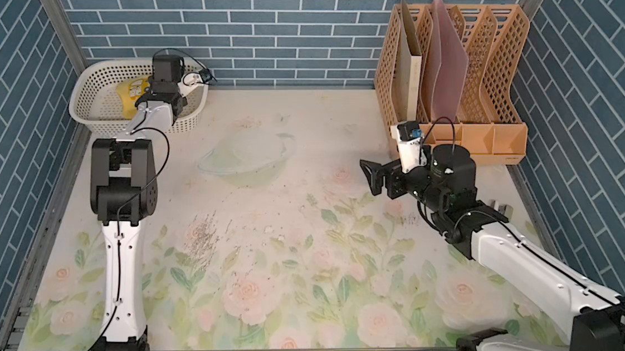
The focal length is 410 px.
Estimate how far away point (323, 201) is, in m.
0.994
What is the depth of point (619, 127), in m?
0.784
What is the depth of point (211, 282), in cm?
86.8
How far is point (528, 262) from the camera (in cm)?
52.6
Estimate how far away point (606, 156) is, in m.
0.819
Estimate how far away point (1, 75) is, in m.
0.850
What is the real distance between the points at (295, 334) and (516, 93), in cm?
85.3
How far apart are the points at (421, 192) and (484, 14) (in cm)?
59.2
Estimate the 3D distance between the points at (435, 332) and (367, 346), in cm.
14.0
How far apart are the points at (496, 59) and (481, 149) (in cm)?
28.6
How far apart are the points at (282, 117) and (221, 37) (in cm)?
27.9
